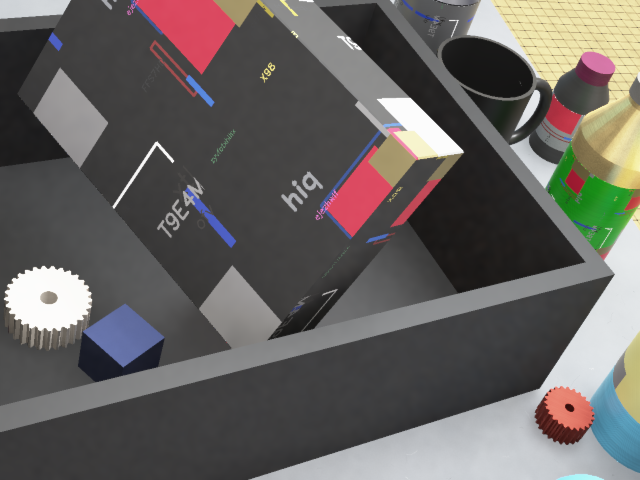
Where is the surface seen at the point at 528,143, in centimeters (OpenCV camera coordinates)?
(18.4, -8.5, 92.9)

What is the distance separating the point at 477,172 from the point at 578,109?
0.193 metres

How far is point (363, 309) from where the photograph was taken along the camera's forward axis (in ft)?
2.421

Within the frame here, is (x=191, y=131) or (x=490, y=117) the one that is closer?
(x=191, y=131)

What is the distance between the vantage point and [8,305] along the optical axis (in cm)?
64.1

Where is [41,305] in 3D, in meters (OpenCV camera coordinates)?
(-0.171, 0.040, 0.647)

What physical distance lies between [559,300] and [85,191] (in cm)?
33.9

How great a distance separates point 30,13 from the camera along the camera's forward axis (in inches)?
34.74

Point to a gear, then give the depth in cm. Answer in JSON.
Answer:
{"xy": [564, 415], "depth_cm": 69.6}

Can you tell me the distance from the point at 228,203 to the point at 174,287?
0.501ft

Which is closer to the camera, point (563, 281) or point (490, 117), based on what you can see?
point (563, 281)

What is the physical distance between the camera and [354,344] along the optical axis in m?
0.561

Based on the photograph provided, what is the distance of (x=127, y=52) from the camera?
597 mm

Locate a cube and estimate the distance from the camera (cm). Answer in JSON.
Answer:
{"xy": [119, 346], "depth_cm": 62.2}

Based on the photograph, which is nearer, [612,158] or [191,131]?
[191,131]

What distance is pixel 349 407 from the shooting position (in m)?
0.615

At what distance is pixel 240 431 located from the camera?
57.4 cm

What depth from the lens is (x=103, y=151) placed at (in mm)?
616

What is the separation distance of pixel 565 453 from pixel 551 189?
0.201 m
